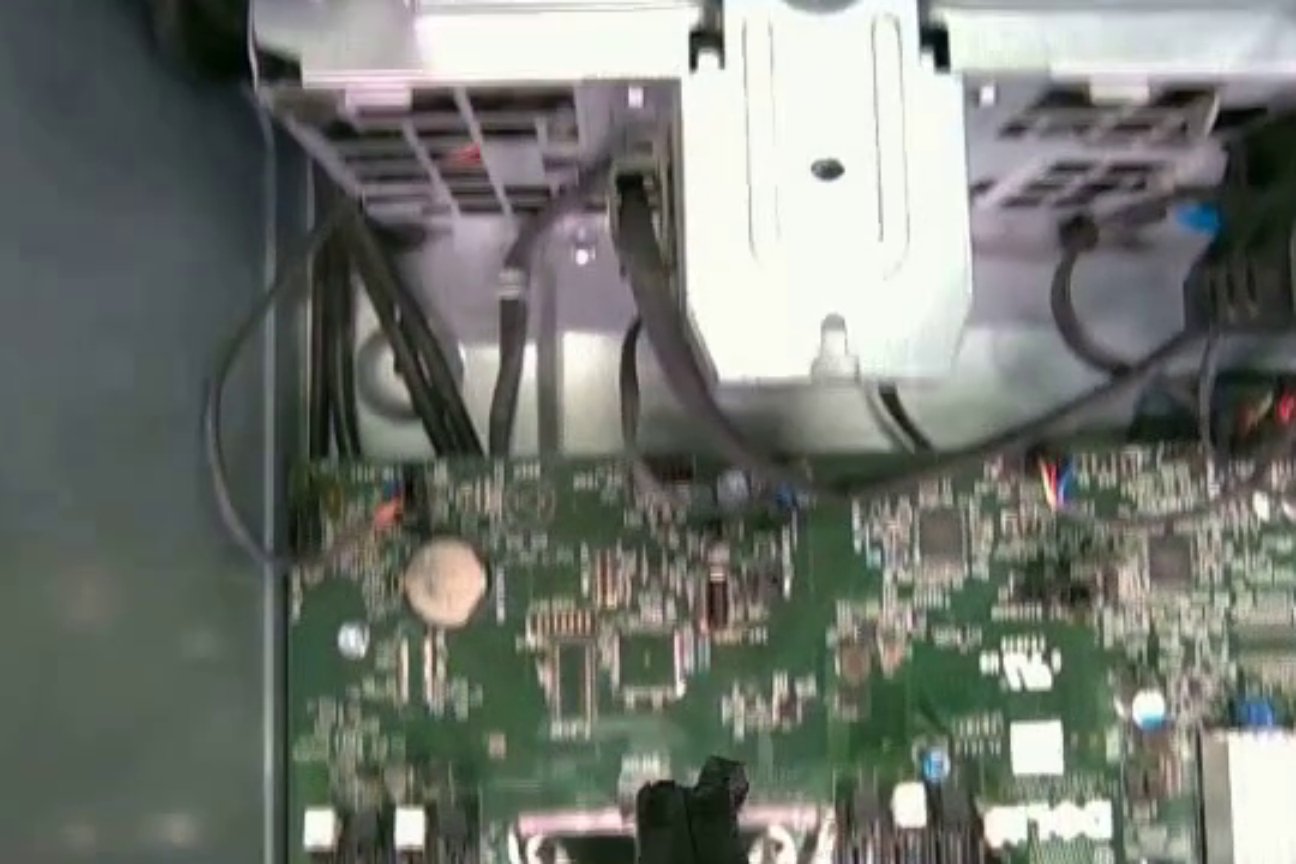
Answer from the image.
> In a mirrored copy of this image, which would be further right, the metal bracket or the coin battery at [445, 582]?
the coin battery
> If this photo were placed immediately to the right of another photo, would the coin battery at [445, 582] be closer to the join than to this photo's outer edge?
yes
